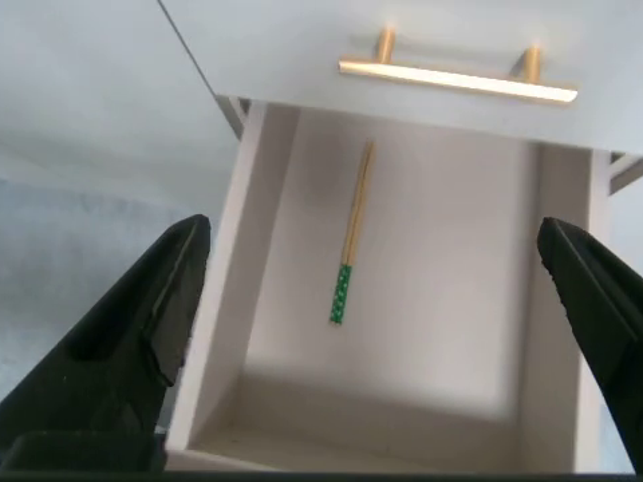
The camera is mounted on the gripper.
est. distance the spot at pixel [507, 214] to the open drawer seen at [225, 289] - 0.36 m.
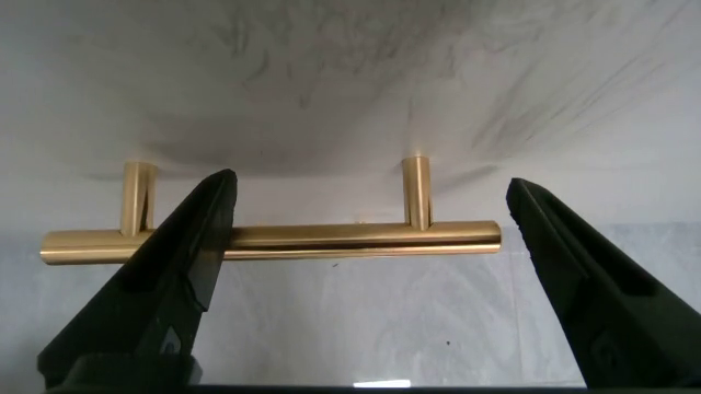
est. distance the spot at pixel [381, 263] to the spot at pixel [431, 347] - 0.14 m.
